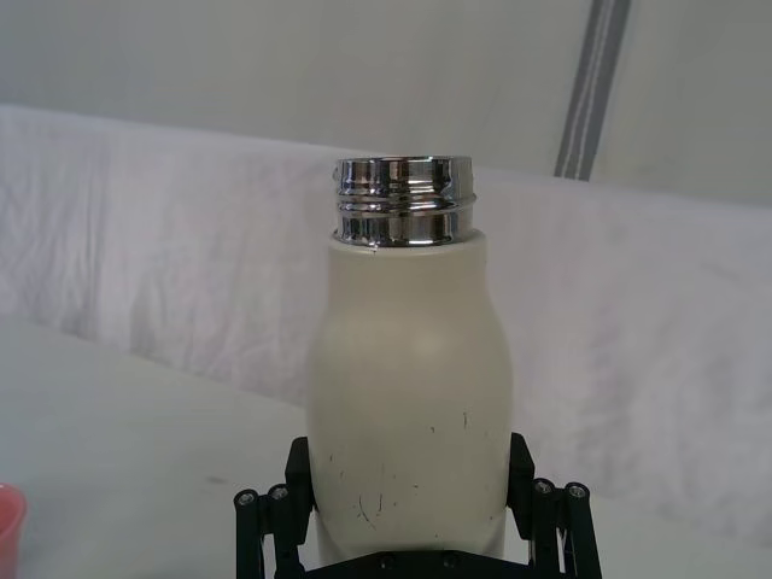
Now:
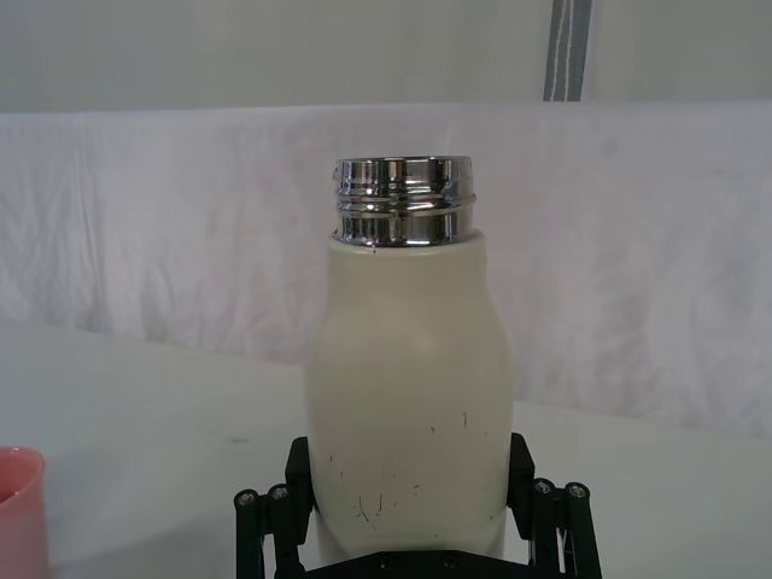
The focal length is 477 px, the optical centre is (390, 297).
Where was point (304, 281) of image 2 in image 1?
[301, 316]
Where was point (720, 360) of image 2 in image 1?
[700, 449]
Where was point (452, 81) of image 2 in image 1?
[469, 136]
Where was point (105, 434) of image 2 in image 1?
[82, 458]
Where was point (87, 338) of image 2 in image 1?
[73, 344]
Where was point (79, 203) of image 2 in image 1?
[84, 206]
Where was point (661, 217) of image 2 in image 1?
[658, 304]
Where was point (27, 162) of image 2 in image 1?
[38, 158]
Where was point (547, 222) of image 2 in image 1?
[547, 293]
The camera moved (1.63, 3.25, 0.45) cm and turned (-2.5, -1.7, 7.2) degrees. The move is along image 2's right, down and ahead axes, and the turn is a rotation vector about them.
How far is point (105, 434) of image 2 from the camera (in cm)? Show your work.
Match in image 1: (82, 458)
Lens distortion: small
Corrected for the turn = (82, 458) rotated by (2.5, 1.7, -7.2) degrees = (126, 468)
Disparity in y = 468 - 434 = 34 px
Pixels from centre = 468 - 297 = 171 px
Depth = (focal length * move down - pixels from centre * move ahead) / disparity = (477 * 3.25 - 171 * 0.45) / 34 = (1550.25 - 76.95) / 34 = 1473.3 / 34 = 43.3 cm
